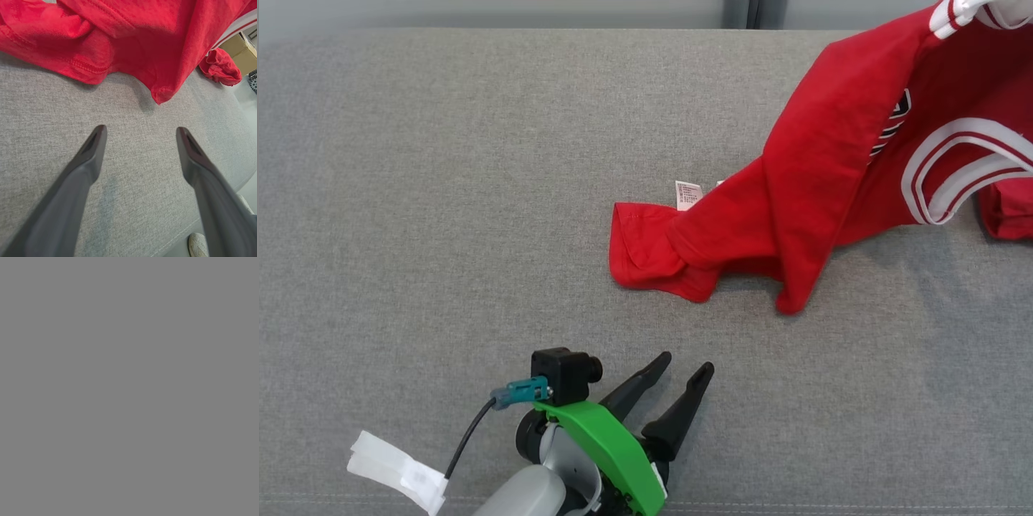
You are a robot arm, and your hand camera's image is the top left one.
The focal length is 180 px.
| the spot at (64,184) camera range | 0.071 m |
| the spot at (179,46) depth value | 0.158 m |
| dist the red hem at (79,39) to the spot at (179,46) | 0.088 m |
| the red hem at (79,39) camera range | 0.137 m |
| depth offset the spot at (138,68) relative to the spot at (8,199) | 0.088 m |
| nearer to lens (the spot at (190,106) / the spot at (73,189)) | the spot at (73,189) |
